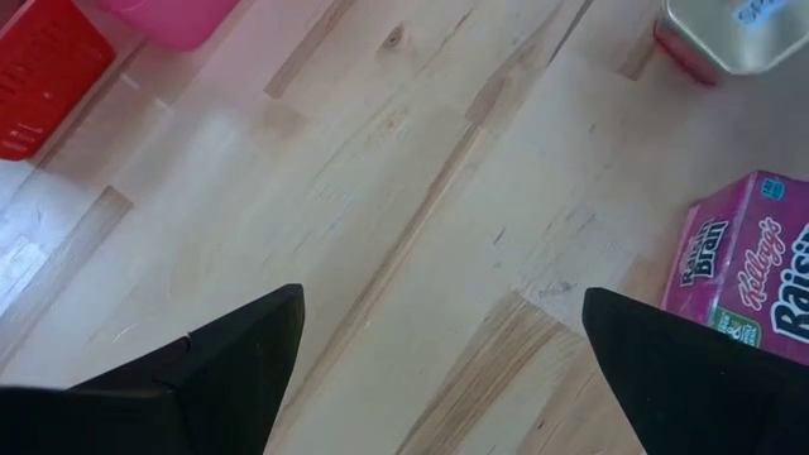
Relative to the end effector, the purple Raisin Bran box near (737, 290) falls on the right.
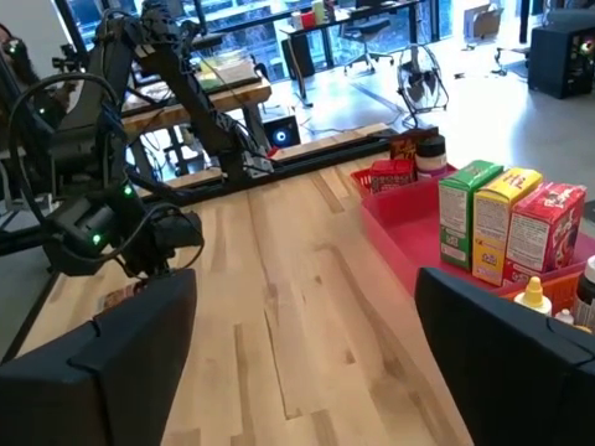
Relative to the end effector, the small red-ended carton near (548, 212) falls on the right.
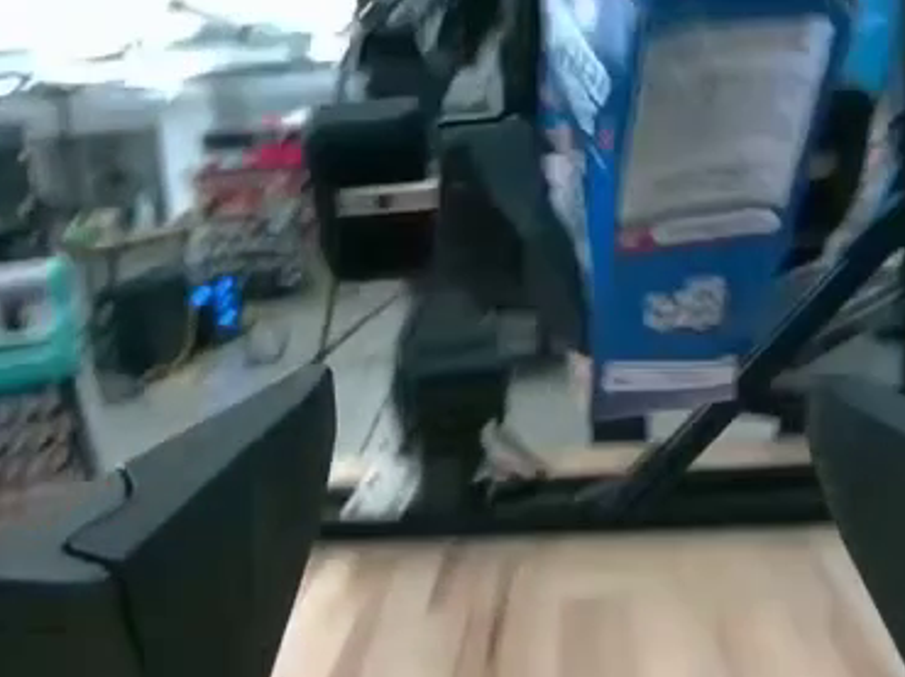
Relative to the end effector, the blue box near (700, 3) falls on the right.
